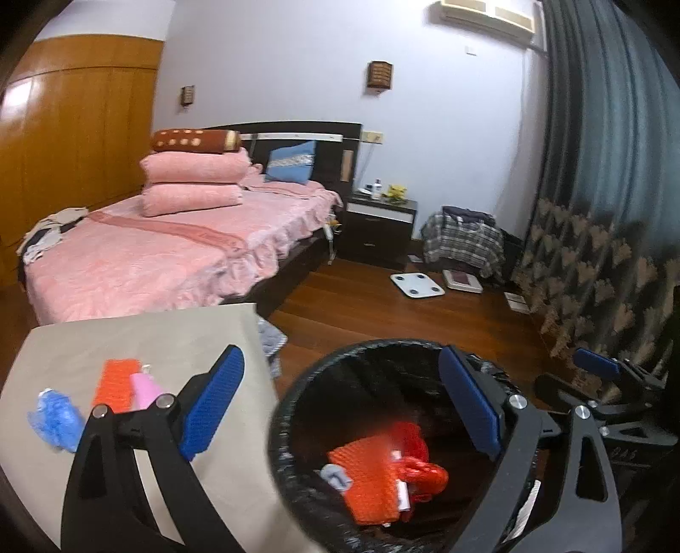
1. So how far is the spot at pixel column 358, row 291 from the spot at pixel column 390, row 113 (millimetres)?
1423
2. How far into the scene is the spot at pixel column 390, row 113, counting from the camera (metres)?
1.747
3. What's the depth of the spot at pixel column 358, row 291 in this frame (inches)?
62.1
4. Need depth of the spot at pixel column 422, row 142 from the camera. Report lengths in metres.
1.780
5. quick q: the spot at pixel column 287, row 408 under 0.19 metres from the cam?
No.
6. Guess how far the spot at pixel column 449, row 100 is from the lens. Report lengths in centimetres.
156.7
